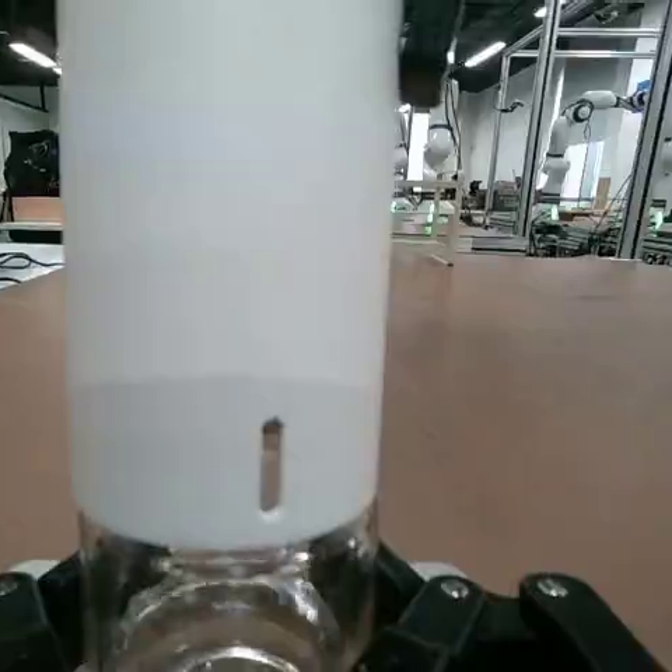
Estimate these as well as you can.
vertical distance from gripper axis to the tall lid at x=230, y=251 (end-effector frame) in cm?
Shift 7.3 cm up to line up.
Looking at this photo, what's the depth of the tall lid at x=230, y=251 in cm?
Around 7.8 cm.
